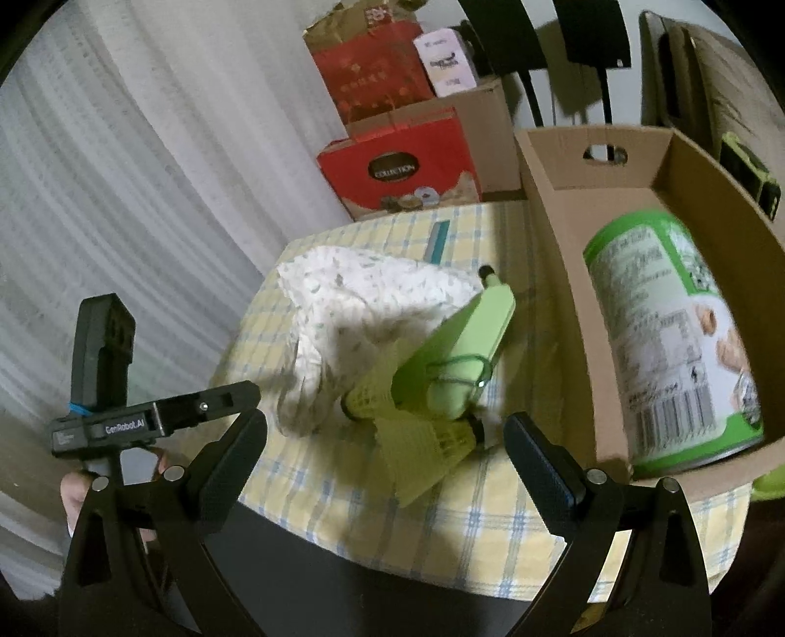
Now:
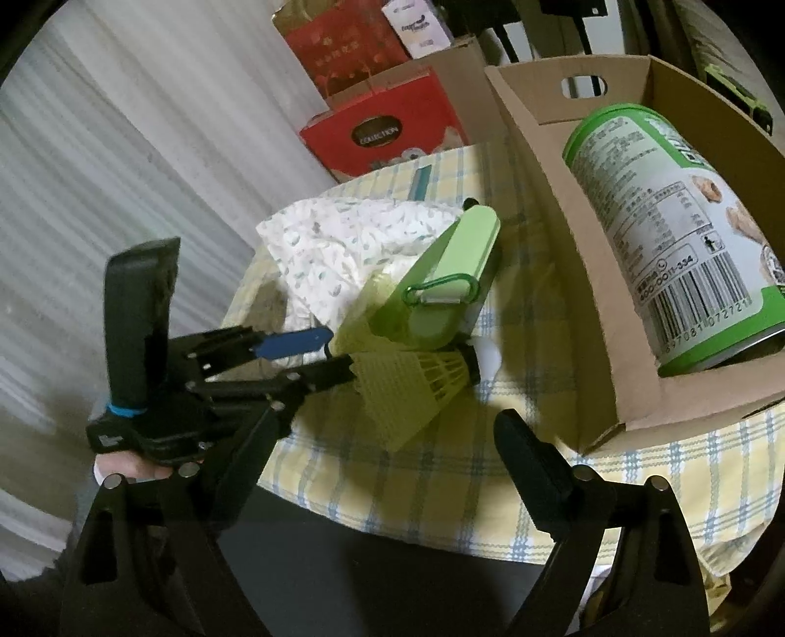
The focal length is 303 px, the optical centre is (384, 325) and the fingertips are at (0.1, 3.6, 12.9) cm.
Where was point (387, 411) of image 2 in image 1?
[399, 468]
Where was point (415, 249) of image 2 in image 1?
[432, 314]
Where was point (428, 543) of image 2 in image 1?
[427, 580]
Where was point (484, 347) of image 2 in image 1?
[490, 421]
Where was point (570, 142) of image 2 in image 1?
[593, 243]
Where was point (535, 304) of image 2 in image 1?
[536, 384]
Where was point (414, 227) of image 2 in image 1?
[434, 293]
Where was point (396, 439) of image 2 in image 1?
[406, 493]
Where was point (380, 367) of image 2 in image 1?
[397, 428]
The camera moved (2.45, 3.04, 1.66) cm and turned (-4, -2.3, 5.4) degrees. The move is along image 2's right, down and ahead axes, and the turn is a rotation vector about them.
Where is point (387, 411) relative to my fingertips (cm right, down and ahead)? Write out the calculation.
Match in image 1: (399, 468)
Lens distortion: too large to triangulate
Depth: about 14.9 cm
Right of the camera: about 0.1 cm
Down from the camera: about 4.4 cm
Offset = (right, down, depth) - fingertips = (0.1, 4.4, 14.9) - (0.1, 3.6, 12.9) = (0.0, 0.8, 2.0) cm
Would closing now pinch that exact spot? no
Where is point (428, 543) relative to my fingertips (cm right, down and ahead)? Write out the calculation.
Match in image 1: (427, 580)
Lens distortion: too large to triangulate
Depth: about 13.6 cm
Right of the camera: about 2.4 cm
Down from the camera: about 12.3 cm
Offset = (right, down, depth) - fingertips = (2.4, 12.3, 13.6) - (0.1, 3.6, 12.9) = (2.3, 8.7, 0.7) cm
Would closing now pinch that exact spot? no
